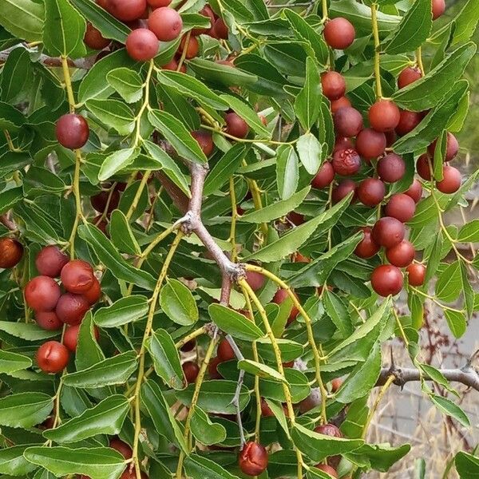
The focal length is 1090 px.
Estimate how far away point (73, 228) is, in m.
0.657
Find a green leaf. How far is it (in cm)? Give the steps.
Pixel: (93, 421)
Endpoints: (47, 438), (128, 406)
Span in pixels = sqrt((128 - 47)**2 + (438 - 406)**2) = 87 px
True span ~ 4.8 cm
Depth = focal length * true span / span in pixels = 1090 * 4.8 / 87 = 60.1 cm
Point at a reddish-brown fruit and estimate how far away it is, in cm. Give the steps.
Pixel: (42, 294)
Endpoints: (26, 285), (57, 302)
Span in pixels = sqrt((57 - 26)**2 + (302 - 285)**2) = 35 px
True span ~ 2.0 cm
Depth = focal length * true span / span in pixels = 1090 * 2.0 / 35 = 62.3 cm
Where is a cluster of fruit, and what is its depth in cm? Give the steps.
Pixel: (61, 302)
Endpoints: (54, 371), (64, 253)
Span in pixels = sqrt((64 - 54)**2 + (371 - 253)**2) = 118 px
True span ~ 6.9 cm
Depth = focal length * true span / span in pixels = 1090 * 6.9 / 118 = 63.7 cm
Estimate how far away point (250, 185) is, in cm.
70.2
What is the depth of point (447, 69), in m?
0.630
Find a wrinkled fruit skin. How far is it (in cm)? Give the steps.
Pixel: (253, 459)
Endpoints: (251, 475), (254, 442)
Span in pixels = sqrt((254 - 251)**2 + (475 - 442)**2) = 33 px
True span ~ 1.9 cm
Depth = focal length * true span / span in pixels = 1090 * 1.9 / 33 = 62.8 cm
